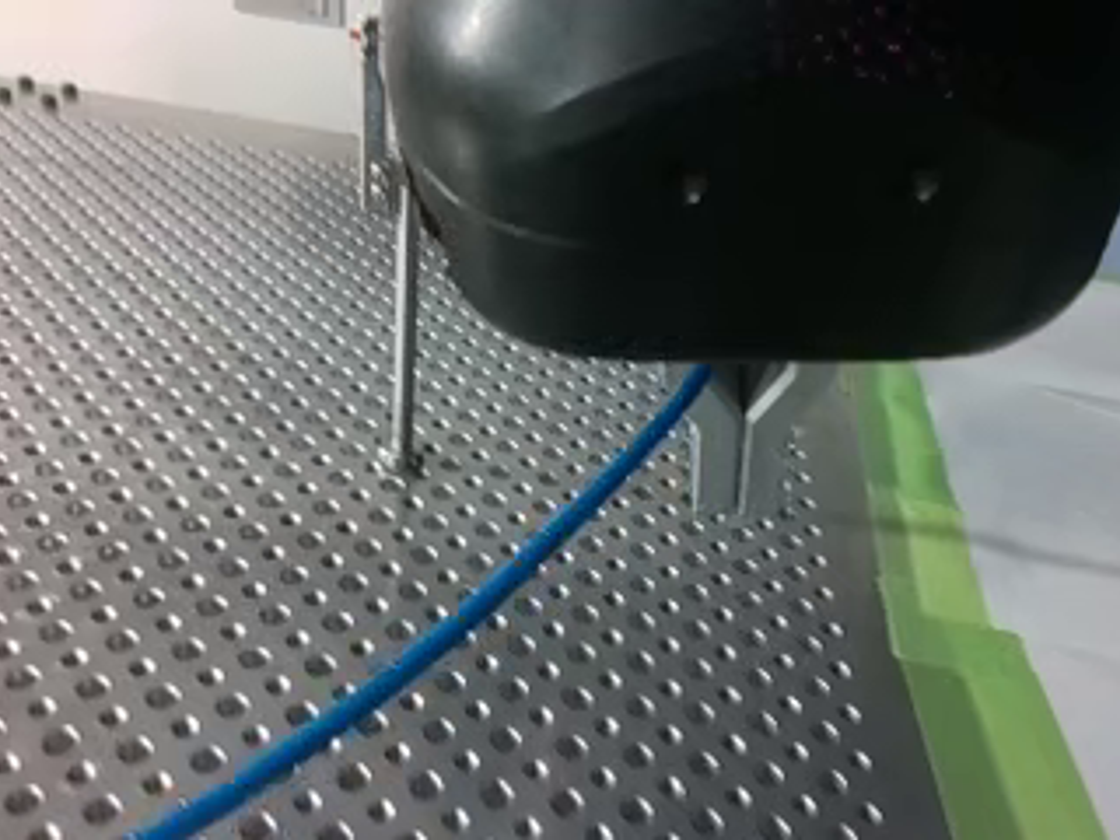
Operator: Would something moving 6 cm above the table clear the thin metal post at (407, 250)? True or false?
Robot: False
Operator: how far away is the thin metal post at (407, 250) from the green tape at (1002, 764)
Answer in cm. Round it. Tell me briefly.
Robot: Around 27 cm, point to point.
